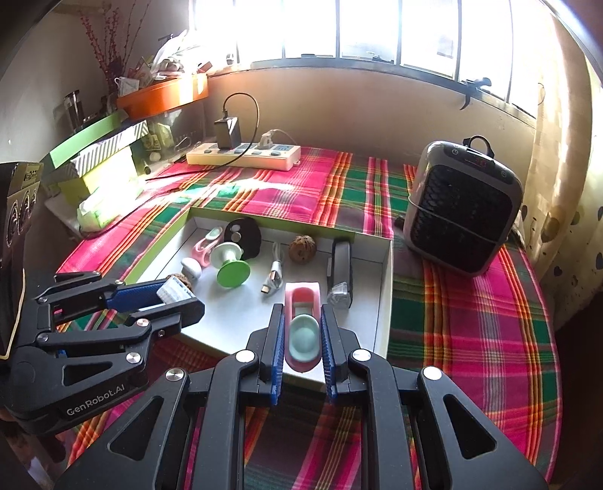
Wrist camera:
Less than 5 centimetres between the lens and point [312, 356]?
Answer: Nope
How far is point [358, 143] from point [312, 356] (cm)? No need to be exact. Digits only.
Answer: 52
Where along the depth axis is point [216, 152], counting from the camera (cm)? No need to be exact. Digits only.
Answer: 43
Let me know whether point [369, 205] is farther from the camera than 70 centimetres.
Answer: Nope
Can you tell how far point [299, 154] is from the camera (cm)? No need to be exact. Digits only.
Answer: 43
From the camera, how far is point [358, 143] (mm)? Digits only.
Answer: 499
